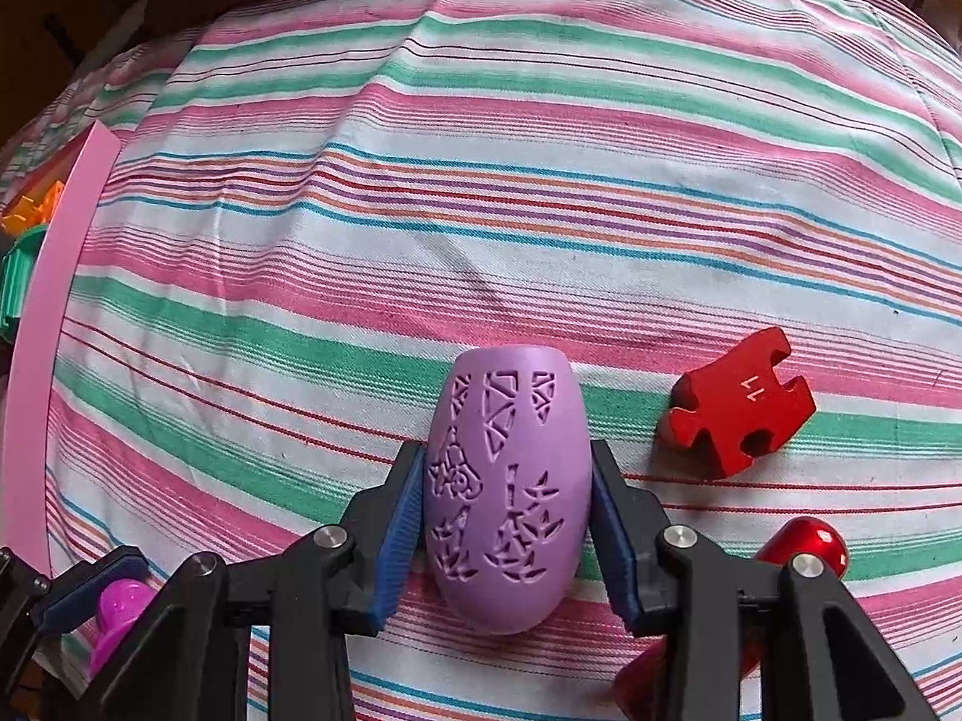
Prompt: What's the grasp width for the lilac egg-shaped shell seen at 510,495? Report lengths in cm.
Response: 4.0 cm, roughly.

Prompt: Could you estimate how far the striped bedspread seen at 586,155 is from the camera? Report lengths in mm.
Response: I'd estimate 157 mm.

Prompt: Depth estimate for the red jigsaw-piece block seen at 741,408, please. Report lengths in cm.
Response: Close to 10.6 cm.

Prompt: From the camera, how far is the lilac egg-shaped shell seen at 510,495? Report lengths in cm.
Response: It's about 9.3 cm away.

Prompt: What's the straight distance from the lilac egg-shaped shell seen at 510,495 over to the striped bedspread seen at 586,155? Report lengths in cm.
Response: Best guess: 12.5 cm.

